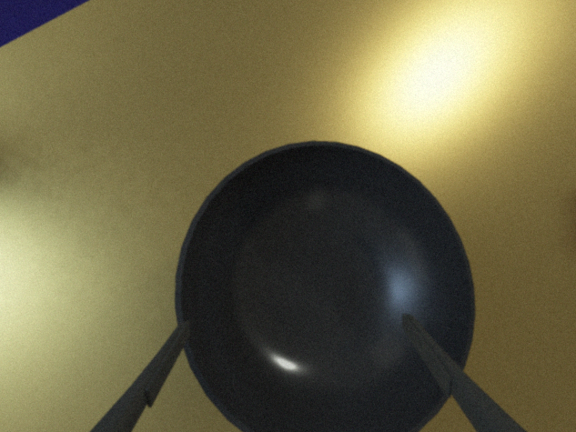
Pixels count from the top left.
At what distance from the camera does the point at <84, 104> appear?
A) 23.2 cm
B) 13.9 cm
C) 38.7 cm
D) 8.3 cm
A
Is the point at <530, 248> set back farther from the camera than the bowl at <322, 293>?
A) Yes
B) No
A
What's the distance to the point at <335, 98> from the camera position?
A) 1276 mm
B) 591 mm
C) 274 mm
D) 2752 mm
C
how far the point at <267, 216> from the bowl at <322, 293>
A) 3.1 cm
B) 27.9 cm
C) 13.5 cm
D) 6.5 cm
D
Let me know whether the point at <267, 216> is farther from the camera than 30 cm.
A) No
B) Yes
A
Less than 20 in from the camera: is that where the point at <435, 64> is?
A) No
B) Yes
B
